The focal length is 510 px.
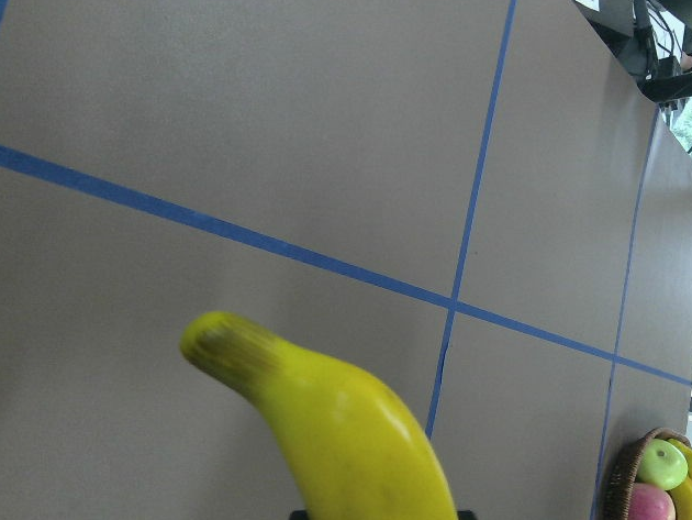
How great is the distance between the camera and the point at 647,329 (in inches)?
32.38

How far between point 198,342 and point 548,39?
0.582m

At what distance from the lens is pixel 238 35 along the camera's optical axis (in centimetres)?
32.9

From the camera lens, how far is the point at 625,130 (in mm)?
728

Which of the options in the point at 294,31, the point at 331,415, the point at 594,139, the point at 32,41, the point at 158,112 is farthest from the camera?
the point at 594,139

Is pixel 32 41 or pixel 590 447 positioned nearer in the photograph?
pixel 32 41

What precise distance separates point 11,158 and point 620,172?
2.402ft

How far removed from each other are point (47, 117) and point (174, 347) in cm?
14.4

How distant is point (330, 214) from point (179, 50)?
0.149 meters

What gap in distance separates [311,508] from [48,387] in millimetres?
197

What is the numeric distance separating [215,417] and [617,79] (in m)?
0.689

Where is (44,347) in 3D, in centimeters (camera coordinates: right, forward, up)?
(-15.7, 26.4, -4.6)

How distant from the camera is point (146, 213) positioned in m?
0.296

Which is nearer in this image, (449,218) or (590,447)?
(449,218)

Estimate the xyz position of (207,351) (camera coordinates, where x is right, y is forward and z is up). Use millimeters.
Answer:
(-39, 143, -26)

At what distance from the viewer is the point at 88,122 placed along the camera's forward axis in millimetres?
274

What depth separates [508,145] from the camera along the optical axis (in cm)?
53.5

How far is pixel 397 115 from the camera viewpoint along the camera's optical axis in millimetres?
426

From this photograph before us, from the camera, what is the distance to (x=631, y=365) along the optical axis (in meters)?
0.781

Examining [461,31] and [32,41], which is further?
[461,31]

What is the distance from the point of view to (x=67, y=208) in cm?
26.9

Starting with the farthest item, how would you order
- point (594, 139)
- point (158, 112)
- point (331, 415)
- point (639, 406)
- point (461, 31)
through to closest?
point (639, 406), point (594, 139), point (461, 31), point (158, 112), point (331, 415)

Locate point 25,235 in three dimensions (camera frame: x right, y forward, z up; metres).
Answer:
(-0.162, 0.257, 0.012)
